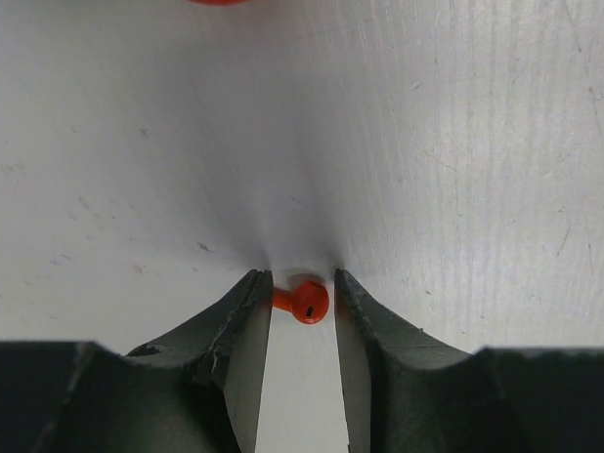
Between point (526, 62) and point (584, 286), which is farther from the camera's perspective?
point (584, 286)

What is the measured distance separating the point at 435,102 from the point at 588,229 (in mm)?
69

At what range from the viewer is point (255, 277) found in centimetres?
13.0

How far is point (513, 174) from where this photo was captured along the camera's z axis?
117 mm

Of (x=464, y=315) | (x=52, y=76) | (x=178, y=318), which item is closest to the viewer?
(x=52, y=76)

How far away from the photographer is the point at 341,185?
127 mm

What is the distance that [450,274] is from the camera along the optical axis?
0.143m

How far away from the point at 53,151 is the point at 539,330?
0.197m

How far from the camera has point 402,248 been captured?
0.139m

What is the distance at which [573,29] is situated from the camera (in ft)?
0.308

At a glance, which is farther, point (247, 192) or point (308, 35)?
point (247, 192)

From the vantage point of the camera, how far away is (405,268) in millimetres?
144

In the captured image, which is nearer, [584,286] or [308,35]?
[308,35]

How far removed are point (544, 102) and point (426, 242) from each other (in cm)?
5.5

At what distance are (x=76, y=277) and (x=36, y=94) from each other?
8.4 centimetres

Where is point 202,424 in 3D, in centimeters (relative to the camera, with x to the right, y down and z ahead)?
(-1.6, 3.2, 6.1)

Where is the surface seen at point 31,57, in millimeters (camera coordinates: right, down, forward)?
(-82, -51, 115)

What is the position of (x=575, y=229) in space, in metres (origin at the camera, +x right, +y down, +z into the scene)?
(0.090, 0.001, 0.125)

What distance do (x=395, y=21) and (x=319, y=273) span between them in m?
0.090

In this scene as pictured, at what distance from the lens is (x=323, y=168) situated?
0.408ft

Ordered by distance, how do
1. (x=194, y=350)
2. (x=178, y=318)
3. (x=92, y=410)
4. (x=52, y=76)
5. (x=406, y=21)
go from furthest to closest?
(x=178, y=318), (x=52, y=76), (x=406, y=21), (x=194, y=350), (x=92, y=410)

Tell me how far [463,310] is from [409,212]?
0.053m

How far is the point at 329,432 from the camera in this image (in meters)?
0.221
